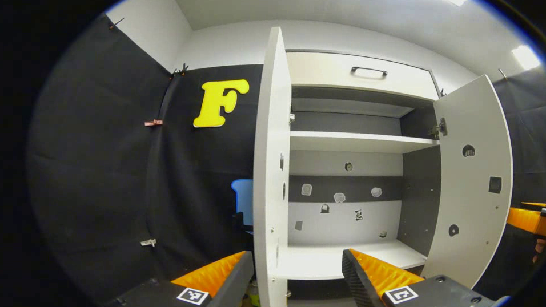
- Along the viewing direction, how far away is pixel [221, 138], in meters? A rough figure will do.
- around 0.24 meters
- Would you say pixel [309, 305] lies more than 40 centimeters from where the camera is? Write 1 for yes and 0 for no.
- 0
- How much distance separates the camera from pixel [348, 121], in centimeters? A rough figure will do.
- around 22 centimeters
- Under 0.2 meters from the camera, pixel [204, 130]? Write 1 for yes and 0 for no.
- 0
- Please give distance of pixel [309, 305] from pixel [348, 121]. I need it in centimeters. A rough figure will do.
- around 33 centimeters
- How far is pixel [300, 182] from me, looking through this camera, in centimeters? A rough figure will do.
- around 22 centimeters
